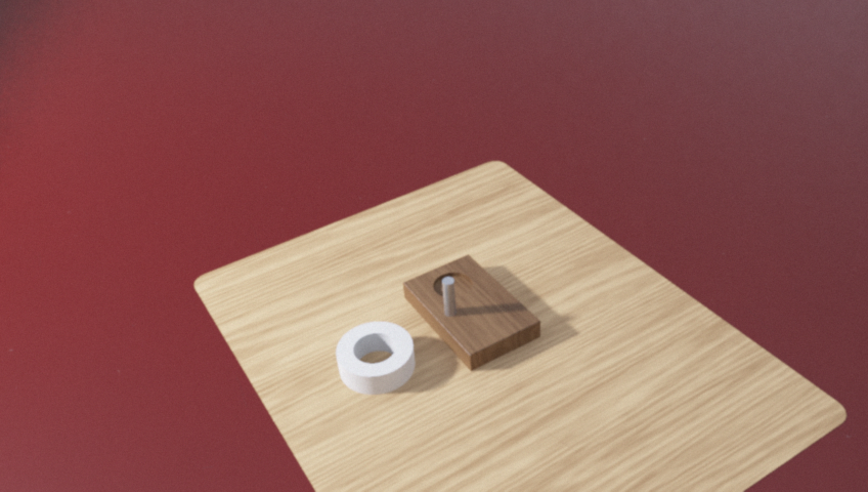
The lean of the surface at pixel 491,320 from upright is 90 degrees.
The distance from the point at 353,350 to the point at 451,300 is 8.2cm.
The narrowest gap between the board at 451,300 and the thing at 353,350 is 2.7cm.
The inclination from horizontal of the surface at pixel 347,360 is 0 degrees.
